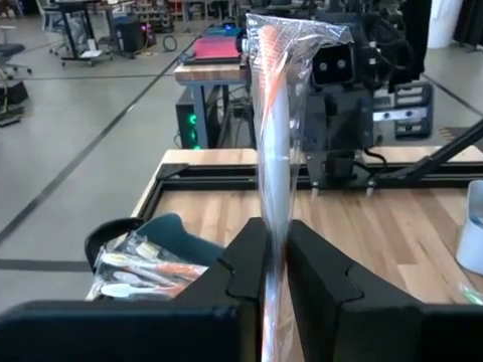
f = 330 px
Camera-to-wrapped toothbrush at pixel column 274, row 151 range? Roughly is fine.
4 inches.
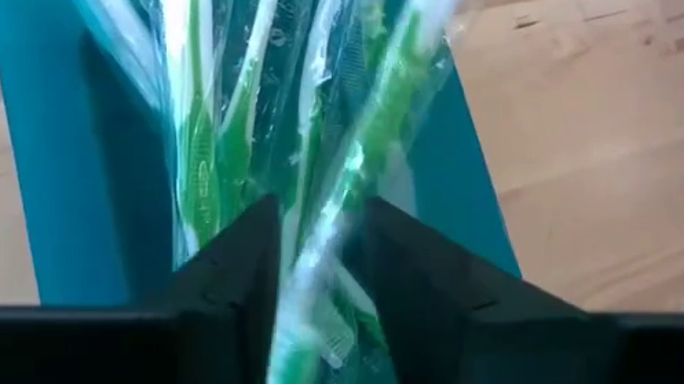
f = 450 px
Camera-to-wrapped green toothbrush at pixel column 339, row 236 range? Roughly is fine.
4 inches.
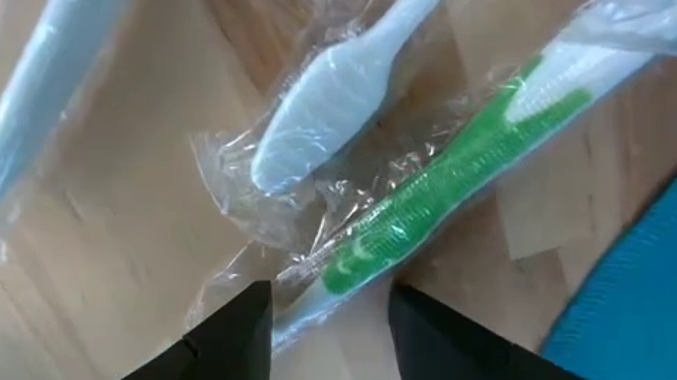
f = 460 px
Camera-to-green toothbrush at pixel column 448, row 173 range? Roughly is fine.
3 inches.
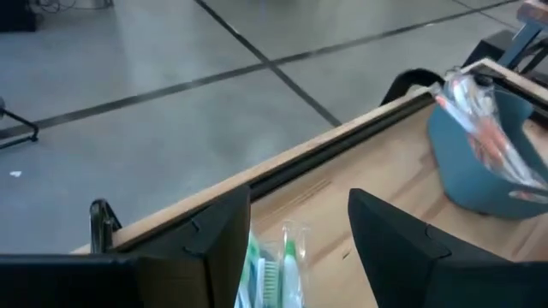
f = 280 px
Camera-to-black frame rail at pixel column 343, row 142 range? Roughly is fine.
16 inches.
